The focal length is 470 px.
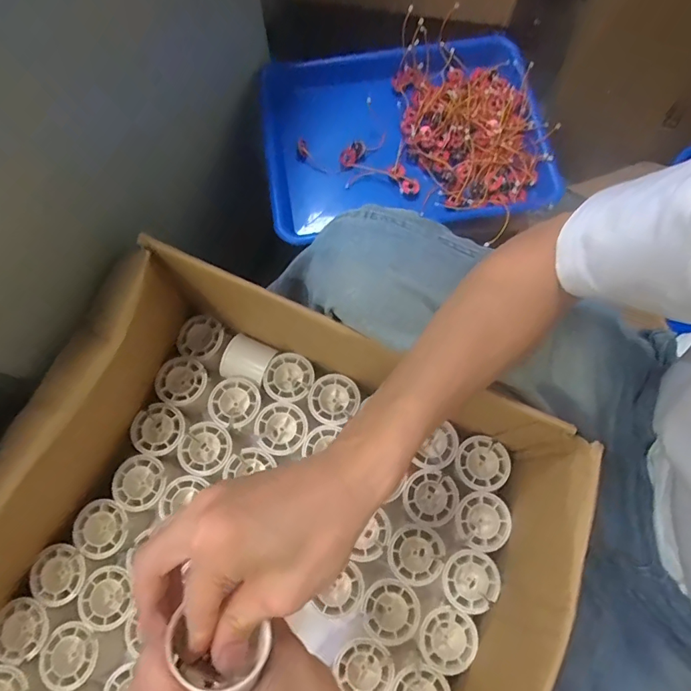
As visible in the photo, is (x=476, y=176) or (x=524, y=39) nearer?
(x=476, y=176)

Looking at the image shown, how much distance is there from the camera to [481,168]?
0.552m

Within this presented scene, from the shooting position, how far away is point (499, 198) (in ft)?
1.815

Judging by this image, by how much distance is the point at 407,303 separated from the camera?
0.370 metres

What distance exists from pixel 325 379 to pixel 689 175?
0.359m

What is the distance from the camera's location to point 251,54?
22.64 inches

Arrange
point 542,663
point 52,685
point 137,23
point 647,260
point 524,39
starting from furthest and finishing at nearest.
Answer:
1. point 524,39
2. point 137,23
3. point 52,685
4. point 542,663
5. point 647,260

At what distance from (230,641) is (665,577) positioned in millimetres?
362

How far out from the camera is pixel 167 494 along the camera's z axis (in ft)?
1.571

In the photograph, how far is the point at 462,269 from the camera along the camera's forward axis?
1.280 ft

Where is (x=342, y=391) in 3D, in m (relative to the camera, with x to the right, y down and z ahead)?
(-0.003, 0.051, 0.518)

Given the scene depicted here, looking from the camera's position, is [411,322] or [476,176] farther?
[476,176]

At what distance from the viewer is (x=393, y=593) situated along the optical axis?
0.453 meters

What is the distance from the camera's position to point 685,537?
0.324 m

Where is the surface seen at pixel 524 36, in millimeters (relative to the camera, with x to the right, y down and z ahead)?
(510, -879, 1336)

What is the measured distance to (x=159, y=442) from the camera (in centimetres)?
50.1

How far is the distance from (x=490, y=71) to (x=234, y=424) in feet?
1.785

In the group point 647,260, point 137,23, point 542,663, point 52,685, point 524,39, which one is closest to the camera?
point 647,260

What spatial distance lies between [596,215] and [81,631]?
1.853 ft

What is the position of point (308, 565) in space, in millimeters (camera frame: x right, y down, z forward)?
(-18, 105, 224)

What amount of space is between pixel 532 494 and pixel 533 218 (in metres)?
0.311

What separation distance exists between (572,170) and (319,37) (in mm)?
634

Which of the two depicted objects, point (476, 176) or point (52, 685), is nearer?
point (52, 685)
